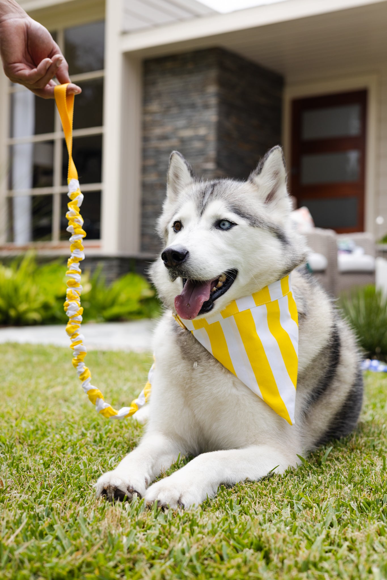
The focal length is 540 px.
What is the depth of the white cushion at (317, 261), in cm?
605.1
